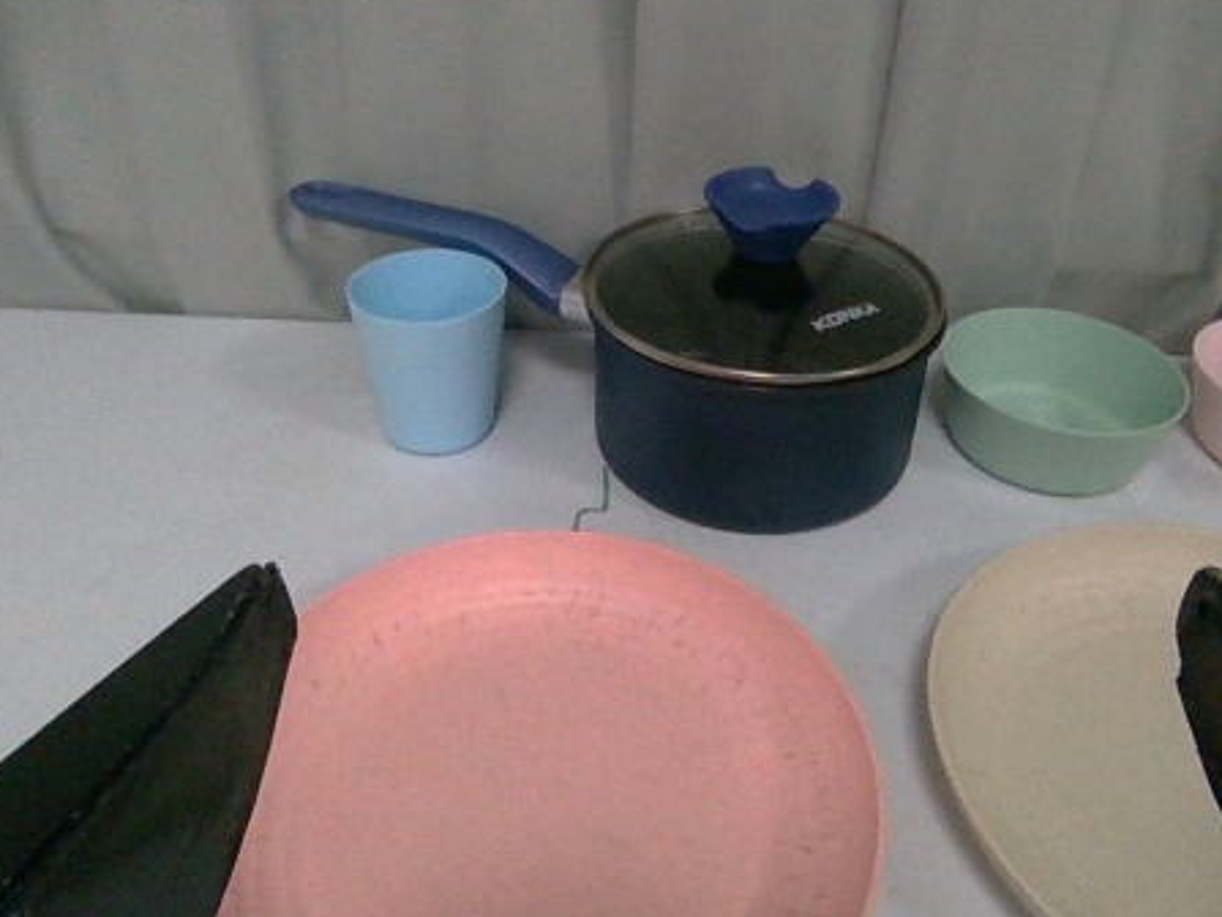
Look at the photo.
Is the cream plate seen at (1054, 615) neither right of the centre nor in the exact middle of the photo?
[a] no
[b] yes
a
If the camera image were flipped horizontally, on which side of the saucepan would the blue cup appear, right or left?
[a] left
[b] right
b
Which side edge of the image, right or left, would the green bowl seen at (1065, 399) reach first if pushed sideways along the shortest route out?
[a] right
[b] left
a
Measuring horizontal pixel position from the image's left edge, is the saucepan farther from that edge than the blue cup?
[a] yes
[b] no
a
